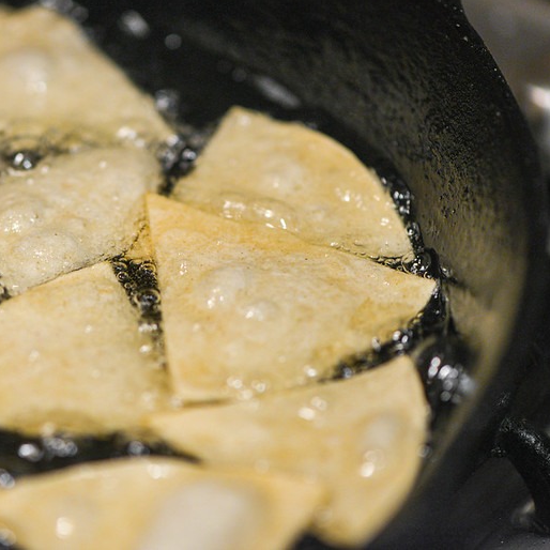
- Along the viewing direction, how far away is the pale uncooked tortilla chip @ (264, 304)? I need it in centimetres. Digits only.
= 28.9
